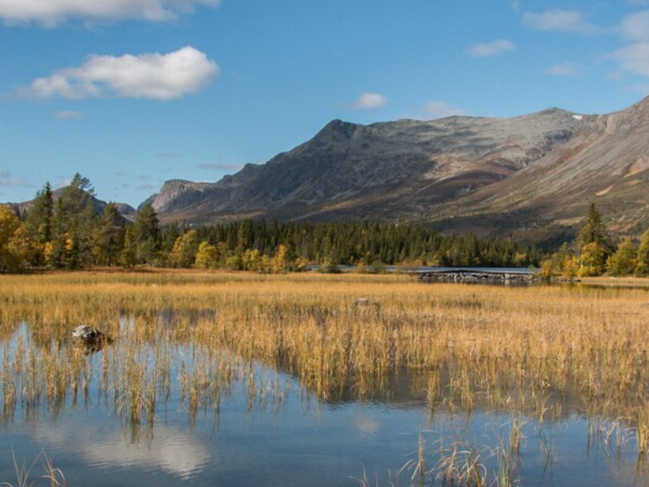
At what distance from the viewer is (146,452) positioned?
14067 millimetres

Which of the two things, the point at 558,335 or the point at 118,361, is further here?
the point at 558,335

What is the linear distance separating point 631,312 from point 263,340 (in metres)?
24.1

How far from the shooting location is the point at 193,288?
60.4 meters

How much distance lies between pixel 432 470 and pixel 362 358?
403 inches

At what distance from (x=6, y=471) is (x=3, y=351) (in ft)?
34.7

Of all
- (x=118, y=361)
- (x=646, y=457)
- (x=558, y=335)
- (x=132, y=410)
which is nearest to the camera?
(x=646, y=457)

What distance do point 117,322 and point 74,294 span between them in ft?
61.3

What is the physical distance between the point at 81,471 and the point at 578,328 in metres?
21.8

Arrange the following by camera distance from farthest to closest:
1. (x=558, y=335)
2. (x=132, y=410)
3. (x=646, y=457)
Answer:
(x=558, y=335) → (x=132, y=410) → (x=646, y=457)

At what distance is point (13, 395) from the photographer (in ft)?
59.3

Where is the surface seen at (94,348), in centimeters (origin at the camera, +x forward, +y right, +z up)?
(2542, -746, -341)

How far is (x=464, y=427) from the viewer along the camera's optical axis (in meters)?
16.1

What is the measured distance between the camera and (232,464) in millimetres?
13562

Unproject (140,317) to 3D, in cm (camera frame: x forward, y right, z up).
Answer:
(3515, -824, -331)

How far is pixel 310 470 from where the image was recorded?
13350 mm

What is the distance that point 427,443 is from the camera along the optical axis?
15.1 meters

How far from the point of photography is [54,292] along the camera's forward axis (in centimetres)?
5019

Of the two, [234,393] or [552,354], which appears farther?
[552,354]

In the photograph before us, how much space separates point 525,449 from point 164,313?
28311 millimetres

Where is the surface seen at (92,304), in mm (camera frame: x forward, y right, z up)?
(42888, -12680, -3347)

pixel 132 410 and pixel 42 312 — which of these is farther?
pixel 42 312

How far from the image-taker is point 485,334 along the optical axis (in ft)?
93.7
